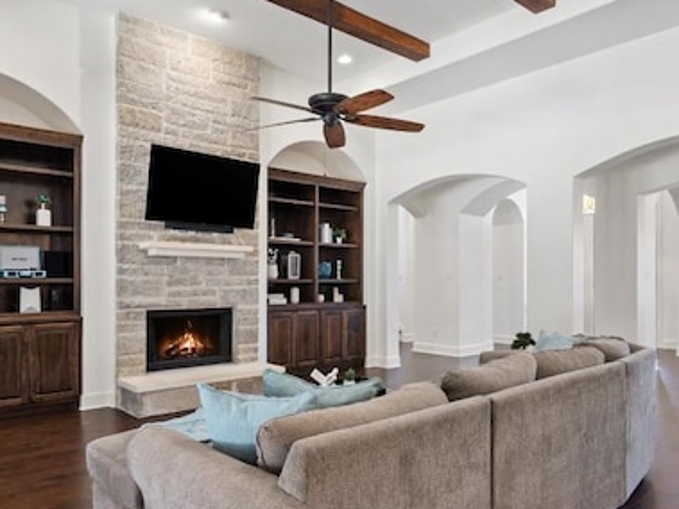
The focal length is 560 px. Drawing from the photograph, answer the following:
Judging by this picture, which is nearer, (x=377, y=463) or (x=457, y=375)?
(x=377, y=463)

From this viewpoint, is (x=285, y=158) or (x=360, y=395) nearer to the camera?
(x=360, y=395)

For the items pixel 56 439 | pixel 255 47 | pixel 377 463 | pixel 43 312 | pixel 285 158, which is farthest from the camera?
pixel 285 158

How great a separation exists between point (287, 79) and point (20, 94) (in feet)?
9.54

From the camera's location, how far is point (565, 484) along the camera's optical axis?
2448mm

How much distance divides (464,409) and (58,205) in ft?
16.5

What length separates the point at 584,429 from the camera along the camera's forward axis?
2603 millimetres

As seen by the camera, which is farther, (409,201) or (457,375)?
(409,201)

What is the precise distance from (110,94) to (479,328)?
6585mm

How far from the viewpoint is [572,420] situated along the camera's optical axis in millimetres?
2507

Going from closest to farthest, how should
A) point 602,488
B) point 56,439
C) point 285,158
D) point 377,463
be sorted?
point 377,463, point 602,488, point 56,439, point 285,158

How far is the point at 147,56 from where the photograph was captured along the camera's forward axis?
5580 mm

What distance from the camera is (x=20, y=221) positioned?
546cm

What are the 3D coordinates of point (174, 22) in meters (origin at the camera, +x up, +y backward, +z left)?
(2.25, -5.61, 1.61)

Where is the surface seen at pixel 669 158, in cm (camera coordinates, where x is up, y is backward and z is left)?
(107, -640, -371)

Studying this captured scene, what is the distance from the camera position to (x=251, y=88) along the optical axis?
635 cm

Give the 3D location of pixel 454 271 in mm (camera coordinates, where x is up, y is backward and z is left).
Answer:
(-289, -8953, -1828)

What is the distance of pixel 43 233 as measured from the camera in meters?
5.53

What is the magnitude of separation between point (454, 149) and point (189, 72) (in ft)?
10.6

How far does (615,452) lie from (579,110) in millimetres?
3978

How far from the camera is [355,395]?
7.03ft

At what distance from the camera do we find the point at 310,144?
7.60 meters

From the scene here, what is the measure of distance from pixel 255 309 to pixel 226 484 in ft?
15.6
